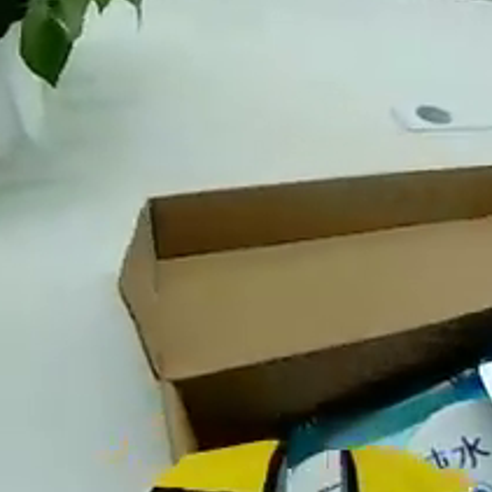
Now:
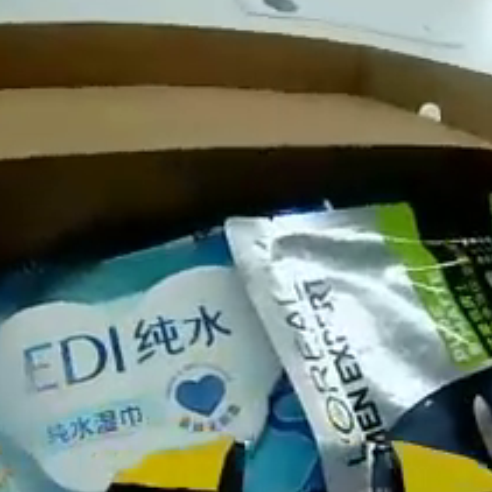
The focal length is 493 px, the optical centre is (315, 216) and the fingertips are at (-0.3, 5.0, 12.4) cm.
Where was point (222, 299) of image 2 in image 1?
[479, 428]
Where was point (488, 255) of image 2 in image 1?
out of view
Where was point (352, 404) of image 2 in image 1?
out of view
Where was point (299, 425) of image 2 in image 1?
out of view
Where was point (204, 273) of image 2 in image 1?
[460, 409]
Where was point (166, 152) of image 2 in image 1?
[424, 327]
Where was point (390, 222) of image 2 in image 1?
out of view
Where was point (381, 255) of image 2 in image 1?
out of view
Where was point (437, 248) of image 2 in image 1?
out of view
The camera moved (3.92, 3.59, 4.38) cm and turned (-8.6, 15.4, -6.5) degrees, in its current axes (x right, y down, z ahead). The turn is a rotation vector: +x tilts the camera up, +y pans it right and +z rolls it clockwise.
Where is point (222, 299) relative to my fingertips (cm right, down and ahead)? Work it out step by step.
Same point in image 1: (479, 428)
Lens distortion: too large to triangulate
Depth ≈ 17.1 cm
Right of the camera = (x - centre x) × depth / focal length = (222 - 315) × 17.1 / 493 = -3.2 cm
Down from the camera = (y - centre y) × depth / focal length = (299 - 216) × 17.1 / 493 = 2.9 cm
Offset = (right, down, depth) - fingertips = (-3.2, 2.9, 17.1) - (-0.3, 5.0, 12.4) = (-2.9, -2.1, 4.7) cm
Would closing now pinch that exact spot? no
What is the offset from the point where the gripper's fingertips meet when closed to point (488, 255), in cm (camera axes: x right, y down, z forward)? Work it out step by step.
Same point in image 1: out of view, so can't triangulate
Depth ≈ 20.5 cm
Right of the camera ≈ 7.5 cm
Down from the camera ≈ 1.7 cm
Offset = (right, down, depth) - fingertips = (7.5, 1.7, 20.5) - (-0.3, 5.0, 12.4) = (7.8, -3.3, 8.1) cm
Would closing now pinch that exact spot? no
